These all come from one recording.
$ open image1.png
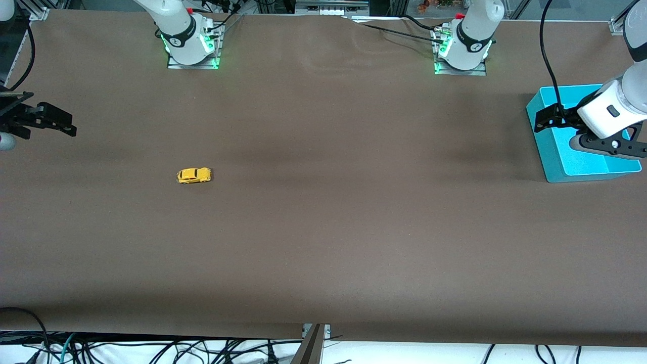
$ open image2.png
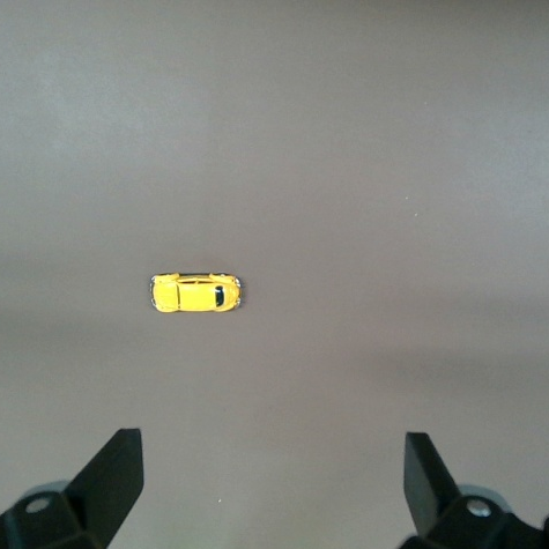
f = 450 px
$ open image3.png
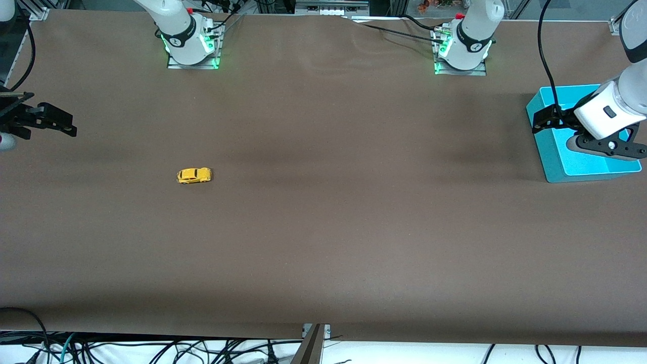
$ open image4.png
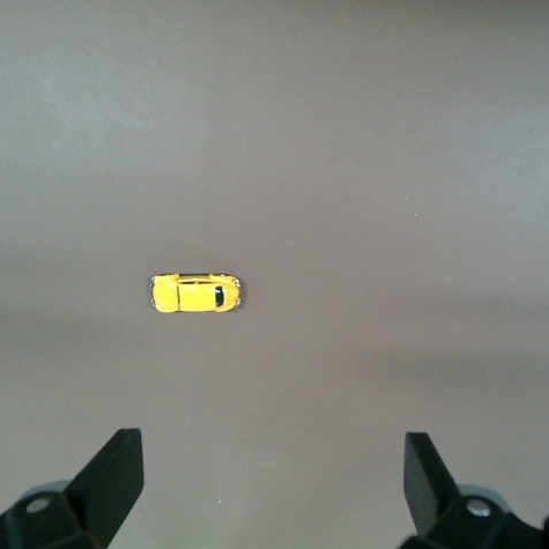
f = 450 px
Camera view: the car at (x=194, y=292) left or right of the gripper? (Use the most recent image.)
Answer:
Left.
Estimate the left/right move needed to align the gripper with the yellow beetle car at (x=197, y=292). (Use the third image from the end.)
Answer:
Left 4.6in.
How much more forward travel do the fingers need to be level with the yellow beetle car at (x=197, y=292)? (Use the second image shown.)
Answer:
14.6in.
